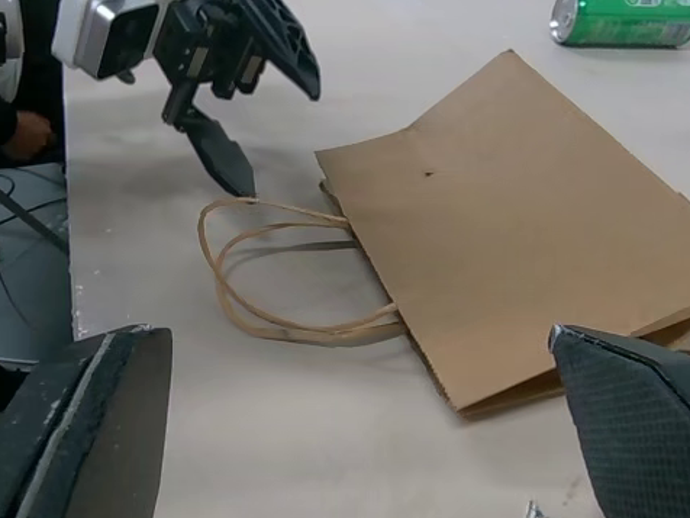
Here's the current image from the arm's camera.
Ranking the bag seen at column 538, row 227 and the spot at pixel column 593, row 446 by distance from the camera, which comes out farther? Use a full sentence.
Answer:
Seen from the camera, of the bag seen at column 538, row 227 and the spot at pixel column 593, row 446 the further one is the bag seen at column 538, row 227.
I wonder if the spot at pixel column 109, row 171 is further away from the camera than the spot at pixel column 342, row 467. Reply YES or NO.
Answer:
YES.
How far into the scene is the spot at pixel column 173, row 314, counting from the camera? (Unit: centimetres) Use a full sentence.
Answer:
The camera sees the spot at pixel column 173, row 314 at a depth of 29.1 centimetres.
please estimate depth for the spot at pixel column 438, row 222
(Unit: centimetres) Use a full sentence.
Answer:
The spot at pixel column 438, row 222 lies at roughly 31.6 centimetres from the camera.
